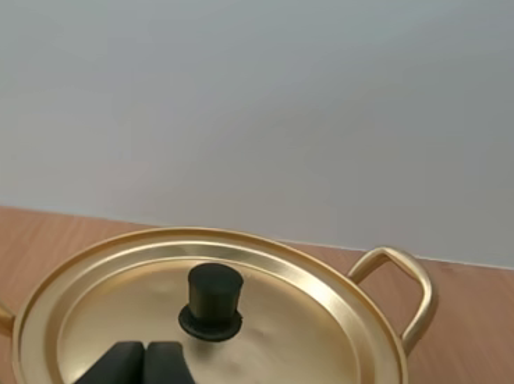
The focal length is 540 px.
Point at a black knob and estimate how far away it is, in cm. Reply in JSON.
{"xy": [211, 317], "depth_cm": 22.5}
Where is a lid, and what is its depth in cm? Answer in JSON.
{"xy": [294, 356], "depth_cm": 22.7}
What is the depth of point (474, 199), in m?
0.42
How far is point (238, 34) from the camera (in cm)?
36.4
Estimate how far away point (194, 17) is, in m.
0.36
